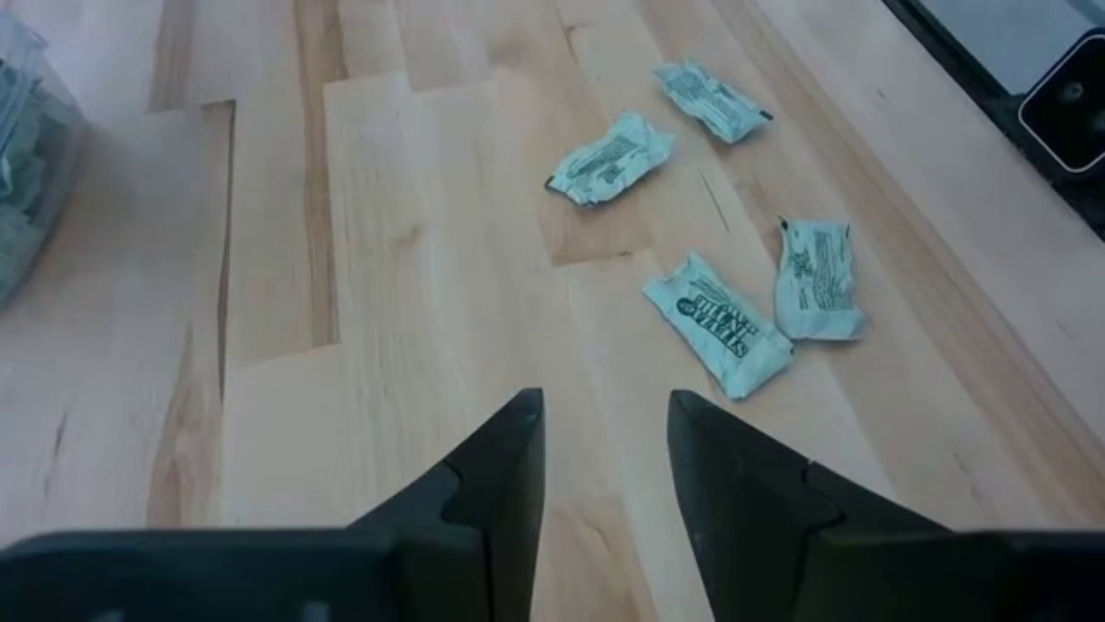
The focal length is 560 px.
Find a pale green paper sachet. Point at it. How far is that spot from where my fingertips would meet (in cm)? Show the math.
Where the fingertips would meet: at (609, 414), depth ~ 11.0 cm
Pale green paper sachet: at (743, 348), depth ~ 20.7 cm
Forward = object depth - fingertip depth = 20.7 - 11.0 = 9.7 cm
Right of the fingertips ~ 5.9 cm
Down from the fingertips ~ -0.7 cm
Distance = sqrt(forward**2 + right**2 + down**2) = sqrt(9.7**2 + 5.9**2 + (-0.7)**2) = 11.4 cm
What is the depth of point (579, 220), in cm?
24.2
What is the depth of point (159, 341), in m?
0.215
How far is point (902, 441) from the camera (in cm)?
19.3
